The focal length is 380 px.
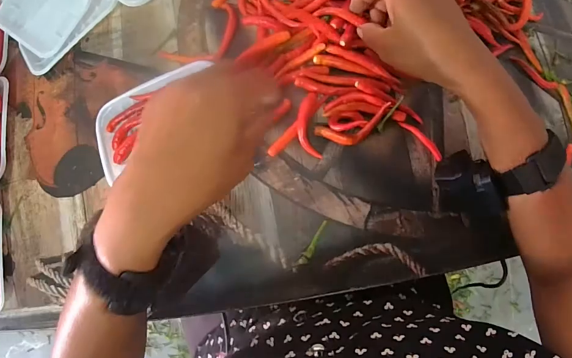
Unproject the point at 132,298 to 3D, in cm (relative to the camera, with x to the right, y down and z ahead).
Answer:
(-9.6, 7.3, 21.1)

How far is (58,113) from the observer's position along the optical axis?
0.352m

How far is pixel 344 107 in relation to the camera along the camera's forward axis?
12.75 inches

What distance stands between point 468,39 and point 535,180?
4.28 inches

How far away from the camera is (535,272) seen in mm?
257

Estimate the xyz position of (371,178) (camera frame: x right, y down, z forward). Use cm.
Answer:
(7.4, -0.1, 32.5)

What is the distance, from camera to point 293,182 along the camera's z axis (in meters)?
0.329

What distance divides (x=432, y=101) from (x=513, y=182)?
118 mm

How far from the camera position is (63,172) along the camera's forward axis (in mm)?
345

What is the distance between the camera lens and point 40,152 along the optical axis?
349mm

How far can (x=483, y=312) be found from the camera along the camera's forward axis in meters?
0.971

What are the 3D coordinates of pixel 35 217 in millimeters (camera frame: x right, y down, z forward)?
(-272, 34, 343)

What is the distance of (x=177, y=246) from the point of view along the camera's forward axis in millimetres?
250

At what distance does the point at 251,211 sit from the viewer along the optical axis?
328 millimetres
